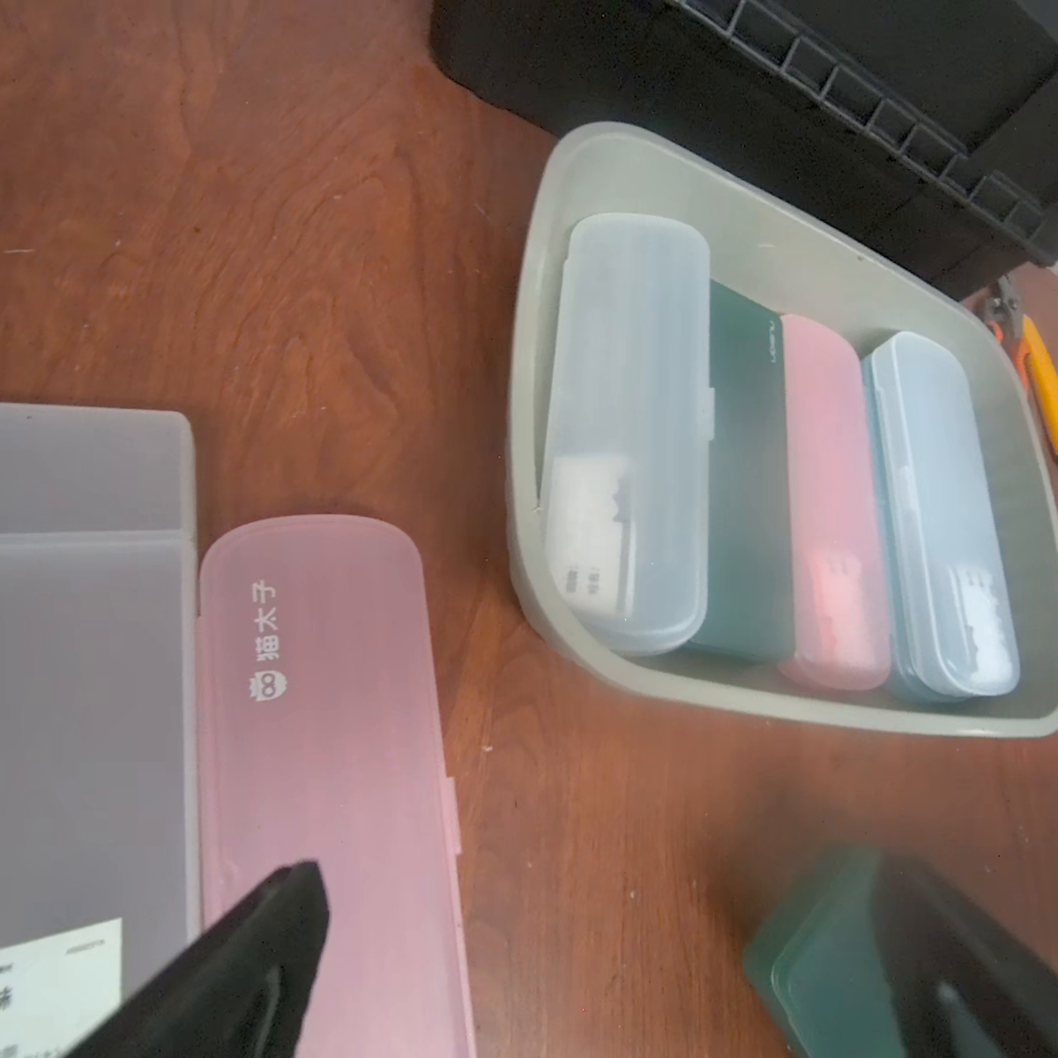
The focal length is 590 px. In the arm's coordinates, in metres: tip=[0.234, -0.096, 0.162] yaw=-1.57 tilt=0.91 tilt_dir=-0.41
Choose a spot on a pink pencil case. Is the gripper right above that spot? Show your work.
Pink pencil case: at (331, 733)
Spot straight below the gripper: (430, 819)
Gap right in the picture: about -0.037 m
Gap up in the picture: about 0.026 m
Picture right, in the arm's axes = (cos(yaw), sin(yaw)) = (cos(-1.57), sin(-1.57)) = (0.001, -1.000)
Picture up, in the arm's axes = (-sin(yaw), cos(yaw)) = (1.000, 0.001)
Move = gap right * picture right + gap up * picture up = -0.037 * (0.001, -1.000) + 0.026 * (1.000, 0.001) = (0.026, 0.037) m
Target = tip + move = (0.234, -0.096) + (0.026, 0.037) = (0.260, -0.059) m
Distance to move = sqrt(0.026^2 + 0.037^2) = 0.045 m
Lined up (within 0.02 m)? 0.045 >= 0.02, so no
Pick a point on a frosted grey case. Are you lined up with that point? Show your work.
Frosted grey case: at (26, 686)
Spot straight below the gripper: (430, 819)
Gap right in the picture: about -0.118 m
Gap up in the picture: about 0.036 m
Picture right, in the arm's axes = (cos(yaw), sin(yaw)) = (cos(-1.57), sin(-1.57)) = (0.001, -1.000)
Picture up, in the arm's axes = (-sin(yaw), cos(yaw)) = (1.000, 0.001)
Move = gap right * picture right + gap up * picture up = -0.118 * (0.001, -1.000) + 0.036 * (1.000, 0.001) = (0.036, 0.118) m
Target = tip + move = (0.234, -0.096) + (0.036, 0.118) = (0.270, 0.022) m
Distance to move = sqrt(0.036^2 + 0.118^2) = 0.123 m
Lined up (within 0.02 m)? 0.123 >= 0.02, so no
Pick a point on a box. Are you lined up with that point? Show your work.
Box: at (530, 366)
Spot straight below the gripper: (430, 819)
Gap right in the picture: about 0.012 m
Gap up in the picture: about 0.150 m
Picture right, in the arm's axes = (cos(yaw), sin(yaw)) = (cos(-1.57), sin(-1.57)) = (0.001, -1.000)
Picture up, in the arm's axes = (-sin(yaw), cos(yaw)) = (1.000, 0.001)
Move = gap right * picture right + gap up * picture up = 0.012 * (0.001, -1.000) + 0.150 * (1.000, 0.001) = (0.150, -0.012) m
Target = tip + move = (0.234, -0.096) + (0.150, -0.012) = (0.384, -0.108) m
Distance to move = sqrt(0.150^2 + (-0.012)^2) = 0.150 m
Lined up (within 0.02 m)? 0.150 >= 0.02, so no
